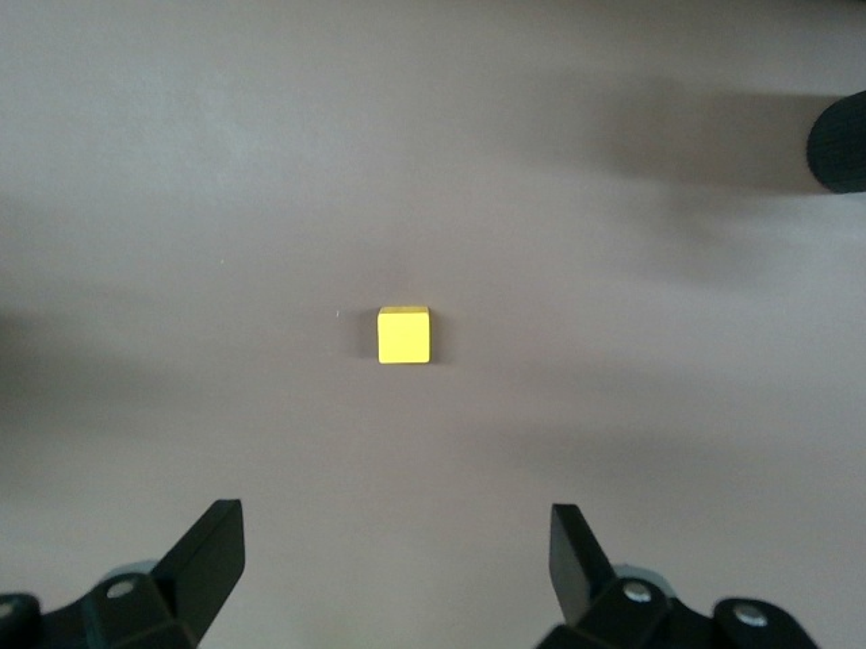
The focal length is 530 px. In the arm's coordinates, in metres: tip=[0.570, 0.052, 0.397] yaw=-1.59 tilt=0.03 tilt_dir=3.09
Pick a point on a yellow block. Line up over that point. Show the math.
Yellow block: at (403, 325)
Where the gripper would land: (422, 337)
Offset right in the image ≈ -0.017 m
Offset up in the image ≈ 0.012 m
Image right, in the arm's axes = (cos(yaw), sin(yaw)) = (cos(-1.59), sin(-1.59)) = (-0.019, -1.000)
Image up, in the arm's axes = (-sin(yaw), cos(yaw)) = (1.000, -0.019)
Move = offset right * image right + offset up * image up = -0.017 * (-0.019, -1.000) + 0.012 * (1.000, -0.019) = (0.012, 0.017) m
Target = tip + move = (0.570, 0.052) + (0.012, 0.017) = (0.582, 0.069) m
Length of the move = sqrt(0.012^2 + 0.017^2) = 0.021 m
Already lined up (within 0.02 m)? 0.021 >= 0.02, so no
